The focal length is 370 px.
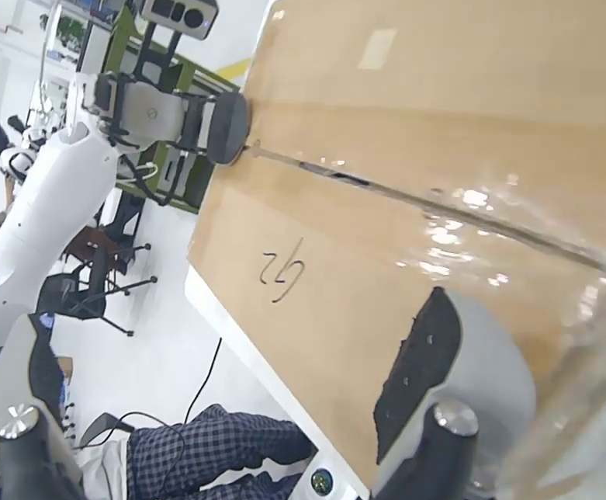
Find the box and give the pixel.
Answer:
(491,94)

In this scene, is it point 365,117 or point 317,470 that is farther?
point 317,470

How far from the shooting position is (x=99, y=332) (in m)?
3.171

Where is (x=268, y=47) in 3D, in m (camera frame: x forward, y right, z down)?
(0.319, -0.030, -0.168)

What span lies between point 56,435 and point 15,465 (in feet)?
0.035

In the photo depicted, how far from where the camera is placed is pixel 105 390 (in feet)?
8.999

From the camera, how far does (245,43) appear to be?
2.227 m

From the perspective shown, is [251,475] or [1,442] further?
[251,475]

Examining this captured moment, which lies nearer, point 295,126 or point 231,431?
point 295,126

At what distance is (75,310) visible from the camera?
2.345 m

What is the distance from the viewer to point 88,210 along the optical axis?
42.0 cm

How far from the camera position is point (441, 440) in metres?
0.070

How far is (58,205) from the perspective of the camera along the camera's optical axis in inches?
15.59

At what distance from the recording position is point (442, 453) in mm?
68

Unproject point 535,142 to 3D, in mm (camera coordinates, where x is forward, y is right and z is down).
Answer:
(143, 81, -37)

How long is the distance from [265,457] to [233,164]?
0.800 m

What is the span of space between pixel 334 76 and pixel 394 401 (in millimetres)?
207

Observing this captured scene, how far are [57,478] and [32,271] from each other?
0.451 meters
